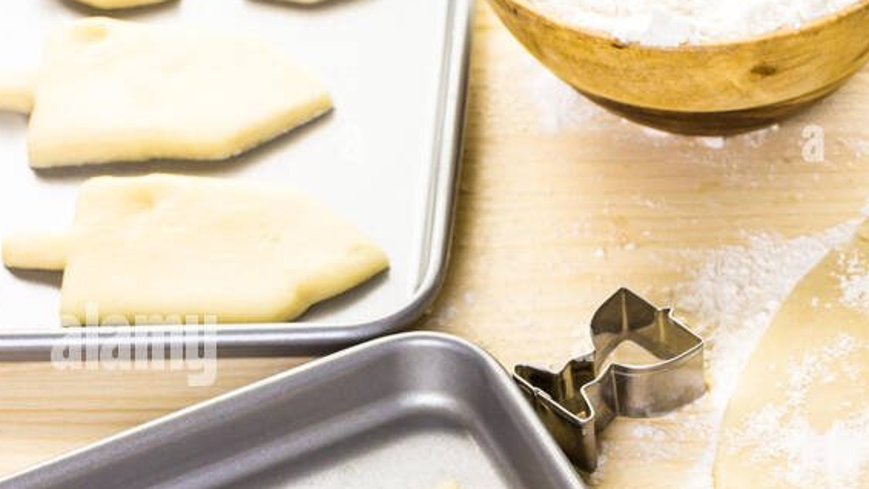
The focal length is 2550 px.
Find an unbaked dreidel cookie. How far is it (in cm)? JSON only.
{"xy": [197, 249], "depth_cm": 68.5}
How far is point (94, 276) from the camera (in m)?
0.680
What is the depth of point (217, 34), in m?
0.746
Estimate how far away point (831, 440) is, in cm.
65.5
